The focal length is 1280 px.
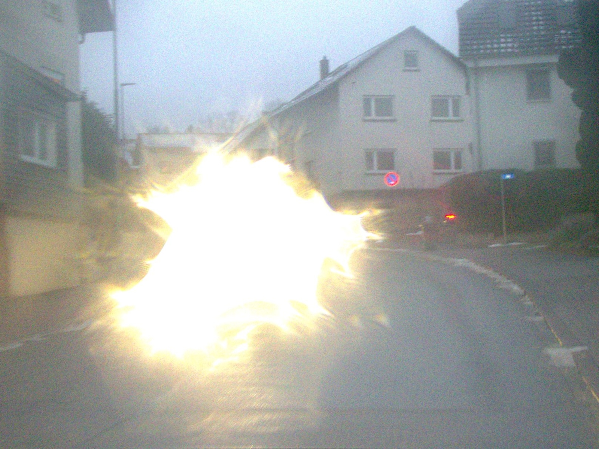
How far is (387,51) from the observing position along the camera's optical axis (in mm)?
71206

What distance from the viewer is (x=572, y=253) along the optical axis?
31.0 metres

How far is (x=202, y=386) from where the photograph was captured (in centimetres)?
1120

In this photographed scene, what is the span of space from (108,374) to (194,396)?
1.88 m

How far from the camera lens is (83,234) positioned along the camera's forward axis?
87.3 ft

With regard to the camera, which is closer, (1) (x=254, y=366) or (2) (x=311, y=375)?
(2) (x=311, y=375)

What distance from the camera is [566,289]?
19.8 meters

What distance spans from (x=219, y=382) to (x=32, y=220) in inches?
516

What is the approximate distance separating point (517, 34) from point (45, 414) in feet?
130

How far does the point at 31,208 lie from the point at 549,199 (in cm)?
2226

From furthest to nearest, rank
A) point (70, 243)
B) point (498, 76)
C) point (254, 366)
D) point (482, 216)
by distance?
point (498, 76) > point (482, 216) > point (70, 243) > point (254, 366)

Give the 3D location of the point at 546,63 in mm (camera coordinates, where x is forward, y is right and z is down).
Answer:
(47371, 9085, -5899)

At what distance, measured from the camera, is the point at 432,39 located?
2827 inches

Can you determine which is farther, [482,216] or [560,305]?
[482,216]

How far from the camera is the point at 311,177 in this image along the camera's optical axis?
70.5m

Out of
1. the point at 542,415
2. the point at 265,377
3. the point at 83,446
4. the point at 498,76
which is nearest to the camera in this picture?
the point at 83,446

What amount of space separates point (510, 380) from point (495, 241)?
33035 millimetres

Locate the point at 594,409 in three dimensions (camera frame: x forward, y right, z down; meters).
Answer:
(9.54, 2.18, 1.36)

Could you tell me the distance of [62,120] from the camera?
85.3ft

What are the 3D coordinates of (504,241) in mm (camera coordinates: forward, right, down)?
(42426, 6768, 551)

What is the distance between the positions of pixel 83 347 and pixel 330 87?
56.8m

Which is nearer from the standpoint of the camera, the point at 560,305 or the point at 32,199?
the point at 560,305

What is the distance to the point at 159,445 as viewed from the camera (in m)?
8.39
